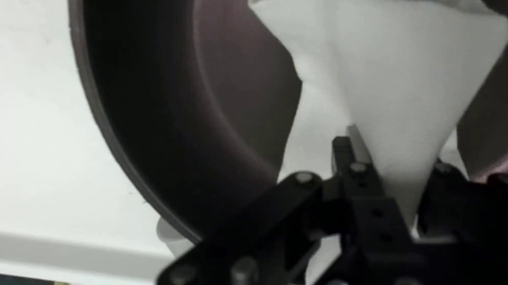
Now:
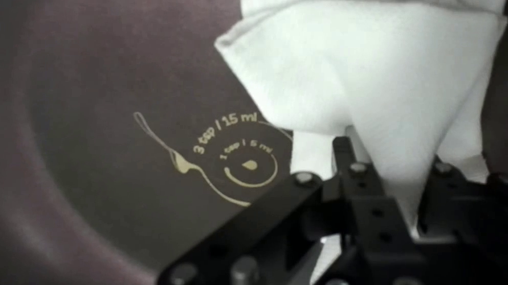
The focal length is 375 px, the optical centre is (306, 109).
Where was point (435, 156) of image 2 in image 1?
on the gripper
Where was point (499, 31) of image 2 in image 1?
moved
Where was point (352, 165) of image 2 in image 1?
on the gripper
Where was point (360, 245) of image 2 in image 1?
on the gripper
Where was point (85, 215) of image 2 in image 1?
[246, 136]
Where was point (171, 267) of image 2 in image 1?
on the gripper
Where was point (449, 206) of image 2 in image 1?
on the gripper
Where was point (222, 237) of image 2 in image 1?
on the gripper
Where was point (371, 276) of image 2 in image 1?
on the gripper
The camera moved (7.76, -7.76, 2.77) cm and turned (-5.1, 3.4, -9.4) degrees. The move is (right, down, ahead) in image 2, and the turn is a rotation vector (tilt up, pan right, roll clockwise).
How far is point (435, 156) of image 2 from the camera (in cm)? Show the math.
In image 1: it moves with the camera, so can't triangulate
Depth by eye ≈ 14.4 cm
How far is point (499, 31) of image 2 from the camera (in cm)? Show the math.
In image 1: it moved, so can't triangulate
Depth by eye ≈ 14.3 cm
